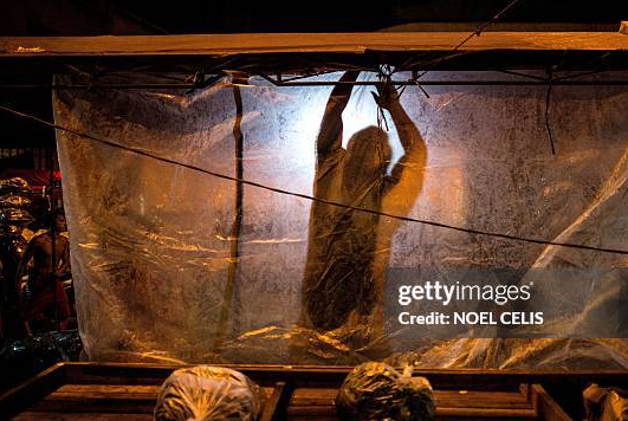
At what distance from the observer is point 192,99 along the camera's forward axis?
5.03m

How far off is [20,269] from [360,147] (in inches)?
253

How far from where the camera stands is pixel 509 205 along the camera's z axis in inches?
187

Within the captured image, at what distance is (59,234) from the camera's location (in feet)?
30.5

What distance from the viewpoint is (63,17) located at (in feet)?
55.5

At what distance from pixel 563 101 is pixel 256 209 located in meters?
3.05

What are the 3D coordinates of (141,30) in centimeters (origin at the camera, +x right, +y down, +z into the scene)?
(-696, -727, 2105)

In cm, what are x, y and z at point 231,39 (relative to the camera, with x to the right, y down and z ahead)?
(-78, -160, 489)

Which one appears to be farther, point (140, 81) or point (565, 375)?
point (140, 81)

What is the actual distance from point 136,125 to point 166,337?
2047 mm

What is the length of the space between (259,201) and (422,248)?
1.61m

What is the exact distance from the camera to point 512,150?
4.79 metres

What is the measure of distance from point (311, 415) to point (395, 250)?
1765mm

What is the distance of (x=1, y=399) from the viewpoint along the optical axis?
362 centimetres

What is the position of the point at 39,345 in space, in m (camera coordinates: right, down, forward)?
(-3.59, 1.77, 6.75)

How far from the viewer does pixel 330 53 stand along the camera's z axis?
4078mm

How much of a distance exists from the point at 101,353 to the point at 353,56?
3.56 meters

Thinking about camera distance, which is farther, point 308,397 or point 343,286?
point 343,286

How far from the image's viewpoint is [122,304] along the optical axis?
4907mm

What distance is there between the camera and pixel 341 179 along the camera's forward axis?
16.0 feet
